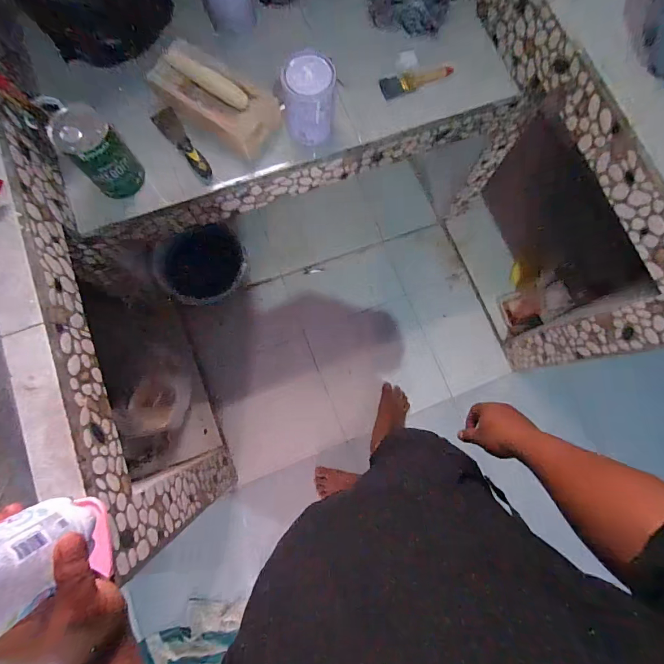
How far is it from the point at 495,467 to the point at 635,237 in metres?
0.69

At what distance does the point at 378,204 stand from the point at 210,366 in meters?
0.81

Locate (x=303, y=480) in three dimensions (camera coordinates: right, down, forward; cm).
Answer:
(-10.1, 52.5, 130.3)

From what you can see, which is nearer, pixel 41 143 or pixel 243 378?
pixel 41 143

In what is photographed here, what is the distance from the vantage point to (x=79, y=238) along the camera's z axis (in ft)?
2.45

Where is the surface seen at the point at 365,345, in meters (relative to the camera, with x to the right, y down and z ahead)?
(0.117, 0.047, 1.315)

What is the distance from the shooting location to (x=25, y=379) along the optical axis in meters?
0.53

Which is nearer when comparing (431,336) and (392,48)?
(392,48)

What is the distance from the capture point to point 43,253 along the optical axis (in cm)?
58.2

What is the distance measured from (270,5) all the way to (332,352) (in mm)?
954

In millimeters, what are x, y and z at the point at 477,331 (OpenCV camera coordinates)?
(515, -1, 1313)

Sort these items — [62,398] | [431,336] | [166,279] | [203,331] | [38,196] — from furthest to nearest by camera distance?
[431,336]
[203,331]
[166,279]
[38,196]
[62,398]

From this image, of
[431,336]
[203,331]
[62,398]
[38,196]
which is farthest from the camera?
[431,336]

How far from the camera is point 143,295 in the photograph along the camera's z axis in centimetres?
97.4

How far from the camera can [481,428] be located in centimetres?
57.8

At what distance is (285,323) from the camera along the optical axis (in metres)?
1.30

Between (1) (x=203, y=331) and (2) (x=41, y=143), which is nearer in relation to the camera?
(2) (x=41, y=143)

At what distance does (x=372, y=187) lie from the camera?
1.31m

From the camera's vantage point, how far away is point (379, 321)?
51.61 inches

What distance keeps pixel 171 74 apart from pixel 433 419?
117.4 cm

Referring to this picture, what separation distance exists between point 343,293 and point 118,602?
3.713 ft

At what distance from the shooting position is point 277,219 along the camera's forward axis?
122.6cm

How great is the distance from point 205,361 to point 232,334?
12.5 centimetres
